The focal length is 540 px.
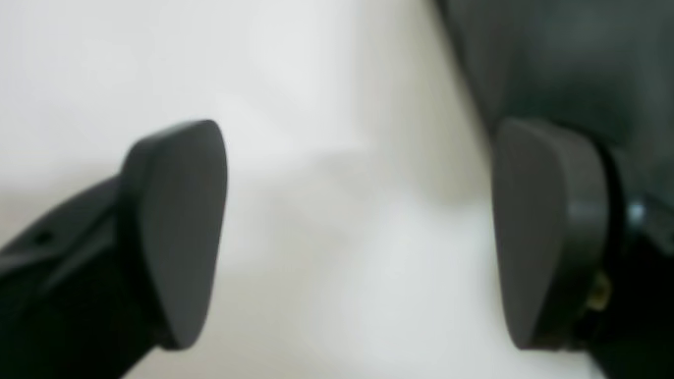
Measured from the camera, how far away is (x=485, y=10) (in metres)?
0.147

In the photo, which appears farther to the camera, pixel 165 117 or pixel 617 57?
pixel 165 117

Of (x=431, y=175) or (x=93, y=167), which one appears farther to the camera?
(x=93, y=167)

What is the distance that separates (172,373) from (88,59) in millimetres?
139

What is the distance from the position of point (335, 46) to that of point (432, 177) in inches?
2.15

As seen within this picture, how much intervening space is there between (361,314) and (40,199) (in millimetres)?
168

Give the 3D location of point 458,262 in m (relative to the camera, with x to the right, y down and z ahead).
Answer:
(0.039, 0.023, 0.169)

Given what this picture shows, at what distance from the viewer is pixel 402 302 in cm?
18.0

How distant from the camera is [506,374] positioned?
6.51 inches

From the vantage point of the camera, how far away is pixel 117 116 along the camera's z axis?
0.230 meters

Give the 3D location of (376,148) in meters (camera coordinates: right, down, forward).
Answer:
(0.014, -0.014, 0.177)

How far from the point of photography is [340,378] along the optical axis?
196mm

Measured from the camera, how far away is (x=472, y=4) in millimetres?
148

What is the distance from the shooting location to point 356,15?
173 millimetres

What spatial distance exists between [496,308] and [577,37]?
84 mm

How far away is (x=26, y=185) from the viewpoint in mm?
262

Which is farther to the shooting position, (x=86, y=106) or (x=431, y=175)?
(x=86, y=106)

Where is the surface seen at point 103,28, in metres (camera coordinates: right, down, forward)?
(-0.095, -0.066, 0.226)

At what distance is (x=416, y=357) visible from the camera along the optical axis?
18.0cm

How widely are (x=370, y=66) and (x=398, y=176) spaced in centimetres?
3.7

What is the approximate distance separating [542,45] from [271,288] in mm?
128
